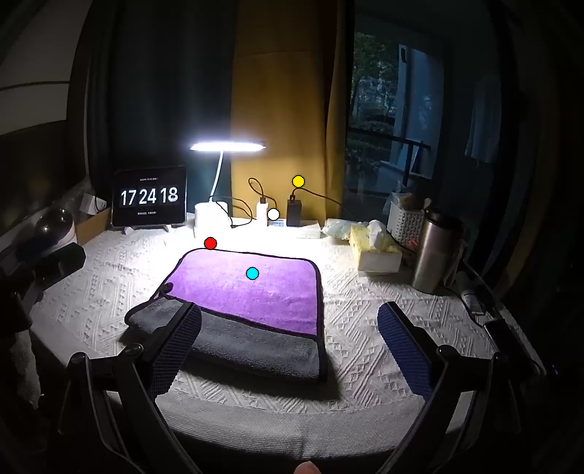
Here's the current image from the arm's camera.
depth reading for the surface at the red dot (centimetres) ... 54.6
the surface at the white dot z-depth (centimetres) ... 68.0
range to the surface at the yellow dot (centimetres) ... 60.9
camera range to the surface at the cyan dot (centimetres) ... 44.9
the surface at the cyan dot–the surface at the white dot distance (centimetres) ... 27.2
